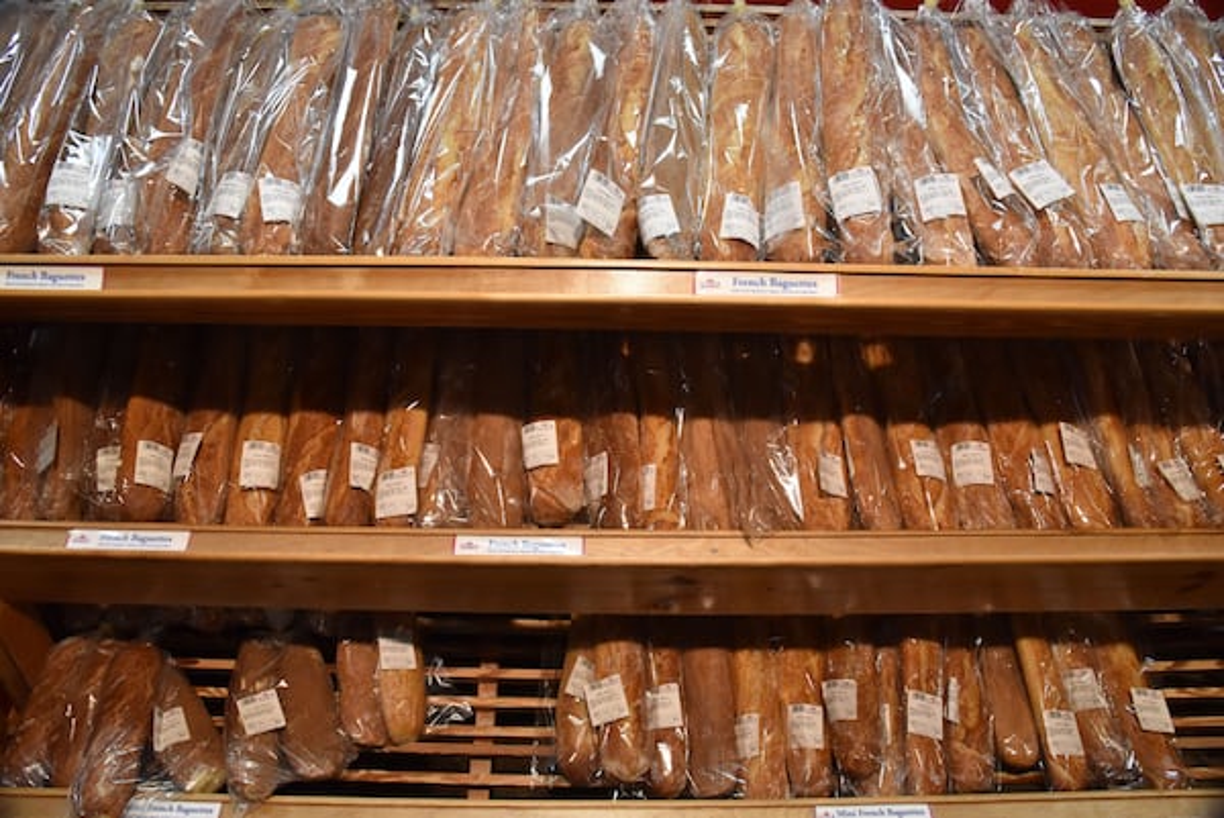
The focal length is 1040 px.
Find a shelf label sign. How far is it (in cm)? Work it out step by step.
Location: (766, 284)
Endpoints: (694, 282), (837, 286)
Size in the image = √((837 - 694)² + (286 - 282)²) = 143 px
True size ≈ 19.9 cm
Depth = focal length · true size / size in the image = 1040 · 19.9 / 143 = 144.7 cm
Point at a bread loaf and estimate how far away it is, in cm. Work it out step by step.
Location: (262, 429)
Endpoints: (245, 525), (278, 327)
Size in the image = √((278 - 245)² + (525 - 327)²) = 201 px
True size ≈ 32.8 cm
Depth = focal length · true size / size in the image = 1040 · 32.8 / 201 = 169.7 cm
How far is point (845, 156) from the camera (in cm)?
158.4
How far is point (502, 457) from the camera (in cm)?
168.0
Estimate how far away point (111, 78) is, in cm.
170.7
